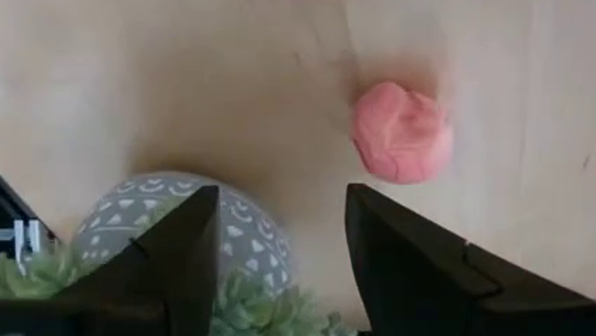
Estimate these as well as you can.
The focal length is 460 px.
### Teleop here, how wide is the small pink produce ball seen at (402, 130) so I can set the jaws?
2.9 centimeters

